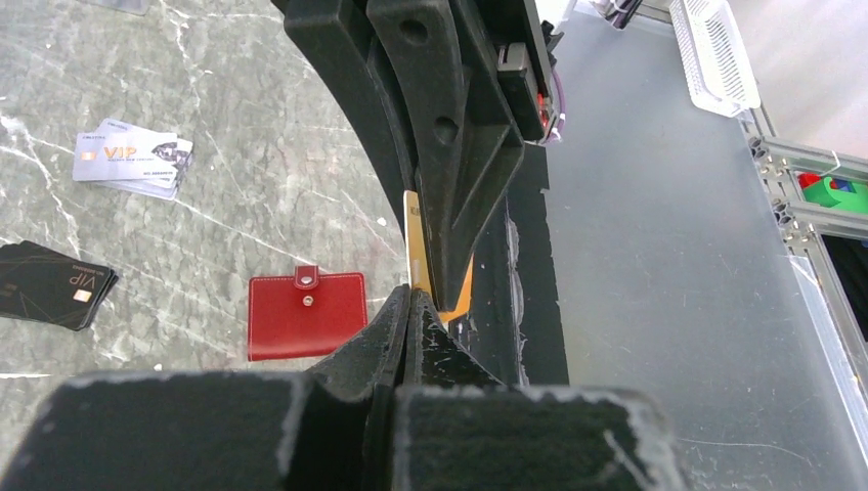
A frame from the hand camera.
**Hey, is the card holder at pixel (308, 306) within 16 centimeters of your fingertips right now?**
No

